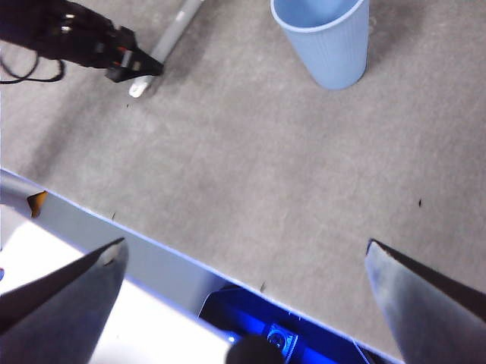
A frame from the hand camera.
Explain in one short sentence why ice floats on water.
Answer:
Ice floats because it is less dense than liquid water.
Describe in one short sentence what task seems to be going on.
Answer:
A pale rod seems to be being handled near an open container, perhaps to be put into it.
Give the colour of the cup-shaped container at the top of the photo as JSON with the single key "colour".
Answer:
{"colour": "light blue"}
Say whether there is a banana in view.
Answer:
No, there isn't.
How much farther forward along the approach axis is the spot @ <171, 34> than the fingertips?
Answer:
41.6cm.
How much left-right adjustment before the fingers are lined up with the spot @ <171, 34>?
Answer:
10.9cm left.
